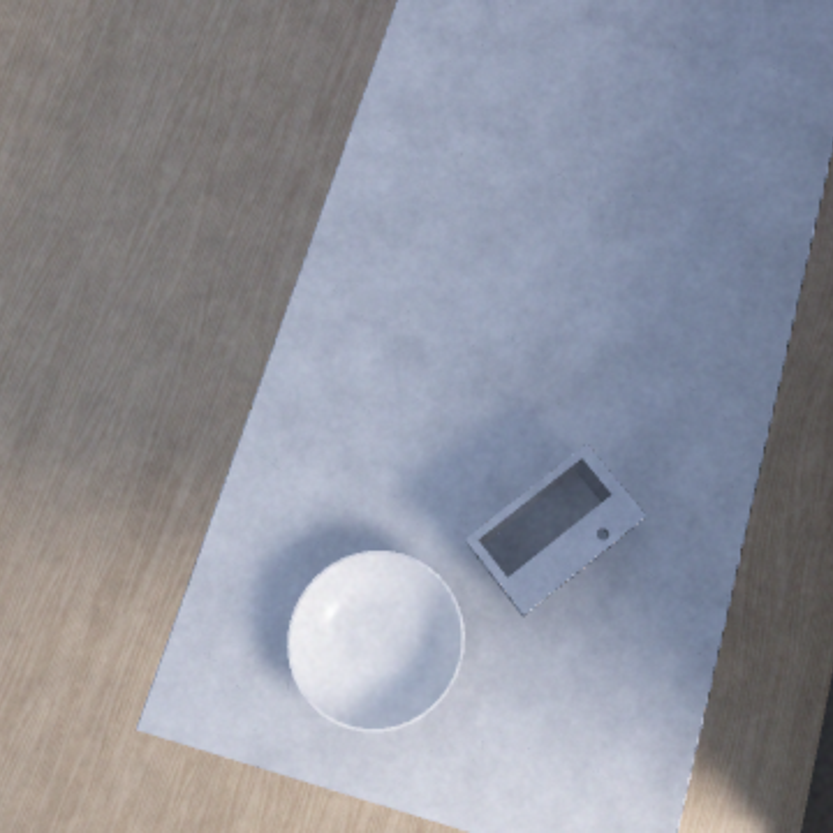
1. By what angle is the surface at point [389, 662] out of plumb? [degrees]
90
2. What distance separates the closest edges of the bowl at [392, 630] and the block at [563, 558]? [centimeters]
4.1
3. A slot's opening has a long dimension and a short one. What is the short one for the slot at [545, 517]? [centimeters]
4.6
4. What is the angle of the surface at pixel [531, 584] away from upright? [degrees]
90
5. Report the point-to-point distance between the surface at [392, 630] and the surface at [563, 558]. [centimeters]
20.0
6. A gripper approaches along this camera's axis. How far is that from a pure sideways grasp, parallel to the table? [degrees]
76
